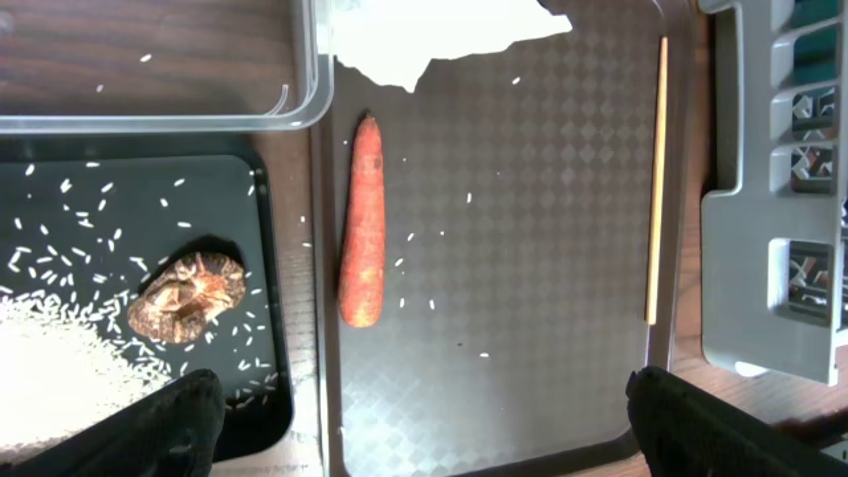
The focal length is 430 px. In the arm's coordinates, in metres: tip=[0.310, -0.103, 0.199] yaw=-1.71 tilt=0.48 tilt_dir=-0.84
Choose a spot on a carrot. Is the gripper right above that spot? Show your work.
Carrot: at (363, 253)
Going straight down, the gripper lands at: (331, 260)
Offset right in the image ~ 0.018 m
Offset up in the image ~ 0.007 m
Image right, in the arm's axes = (cos(yaw), sin(yaw)) = (cos(-1.71), sin(-1.71)) = (-0.139, -0.990)
Image up, in the arm's axes = (-sin(yaw), cos(yaw)) = (0.990, -0.139)
Move = offset right * image right + offset up * image up = 0.018 * (-0.139, -0.990) + 0.007 * (0.990, -0.139) = (0.004, -0.019) m
Goal = tip + move = (0.310, -0.103) + (0.004, -0.019) = (0.314, -0.122) m
Distance to move = sqrt(0.004**2 + (-0.019)**2) = 0.019 m
Lined up (within 0.02 m)? 0.019 < 0.02, so yes
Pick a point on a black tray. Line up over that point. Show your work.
Black tray: at (472, 388)
Going straight down, the gripper lands at: (331, 260)
Offset right in the image ~ 0.108 m
Offset up in the image ~ -0.105 m
Image right, in the arm's axes = (cos(yaw), sin(yaw)) = (cos(-1.71), sin(-1.71)) = (-0.139, -0.990)
Image up, in the arm's axes = (-sin(yaw), cos(yaw)) = (0.990, -0.139)
Move = offset right * image right + offset up * image up = 0.108 * (-0.139, -0.990) + (-0.105) * (0.990, -0.139) = (-0.119, -0.092) m
Goal = tip + move = (0.310, -0.103) + (-0.119, -0.092) = (0.191, -0.195) m
Distance to move = sqrt((-0.119)**2 + (-0.092)**2) = 0.150 m
Lined up before moving (within 0.02 m)? 0.150 >= 0.02, so no
